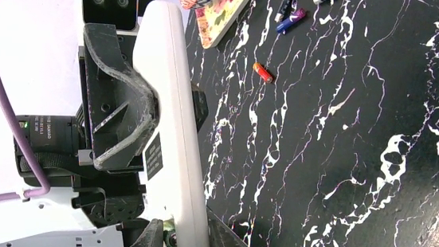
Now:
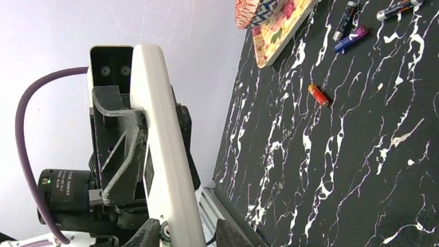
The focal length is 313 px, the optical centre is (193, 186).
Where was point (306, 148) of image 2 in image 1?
[252, 122]
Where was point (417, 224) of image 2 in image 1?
[351, 178]
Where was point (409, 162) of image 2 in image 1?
[344, 126]
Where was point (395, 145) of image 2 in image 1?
[332, 113]
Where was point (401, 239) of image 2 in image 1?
[340, 193]
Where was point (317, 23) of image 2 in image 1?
[259, 6]
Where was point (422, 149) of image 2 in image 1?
[354, 115]
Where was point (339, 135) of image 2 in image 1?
[282, 108]
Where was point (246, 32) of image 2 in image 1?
[189, 13]
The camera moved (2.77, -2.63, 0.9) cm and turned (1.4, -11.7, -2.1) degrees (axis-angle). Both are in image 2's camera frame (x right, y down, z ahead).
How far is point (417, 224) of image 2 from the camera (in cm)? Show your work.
Same point in image 1: (351, 178)
Lens distortion: small
Without the rotation = (351, 178) rotated by (-1.4, 11.7, 2.1) degrees = (442, 193)
Parallax in y = 193 - 224 = -31 px
Pixels from centre = 193 - 186 = 7 px
Depth = (focal length · move down - pixels from centre · move ahead) / parallax = (313 · (-2.63) - 7 · 0.9) / (-31) = (-823.19 - 6.3) / (-31) = -829.49 / (-31) = 26.8 cm
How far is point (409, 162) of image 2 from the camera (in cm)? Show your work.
Same point in image 1: (344, 126)
Lens distortion: small
Without the rotation = (344, 126) rotated by (-1.4, 11.7, 2.1) degrees = (434, 134)
Parallax in y = 134 - 162 = -28 px
Pixels from centre = 134 - 186 = -52 px
Depth = (focal length · move down - pixels from centre · move ahead) / parallax = (313 · (-2.63) - (-52) · 0.9) / (-28) = (-823.19 - (-46.8)) / (-28) = -776.39 / (-28) = 27.7 cm
